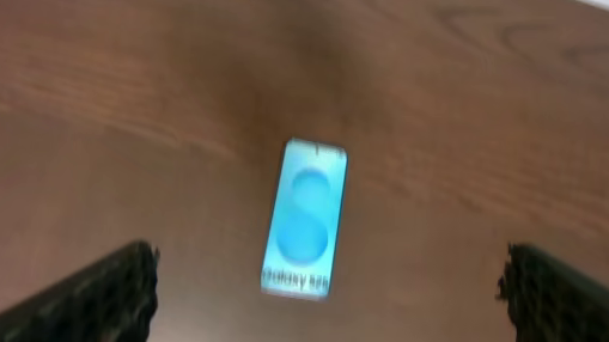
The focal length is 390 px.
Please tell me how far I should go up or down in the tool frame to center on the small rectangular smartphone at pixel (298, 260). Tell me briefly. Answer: Move the gripper 0.212 metres down.
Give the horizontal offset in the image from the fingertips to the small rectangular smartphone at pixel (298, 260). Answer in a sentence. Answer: Centering the tool tip on the small rectangular smartphone at pixel (298, 260) calls for a sideways translation of 0.030 metres to the left.
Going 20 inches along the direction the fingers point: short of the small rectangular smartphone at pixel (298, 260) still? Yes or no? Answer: No
